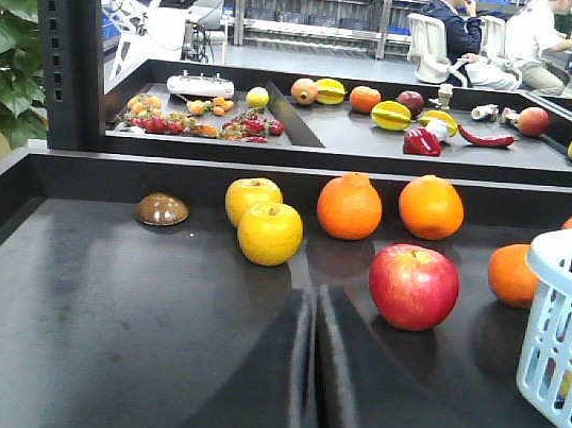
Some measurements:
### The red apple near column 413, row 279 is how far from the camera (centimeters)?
55.1

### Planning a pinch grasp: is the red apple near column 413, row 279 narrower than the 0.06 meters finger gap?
no

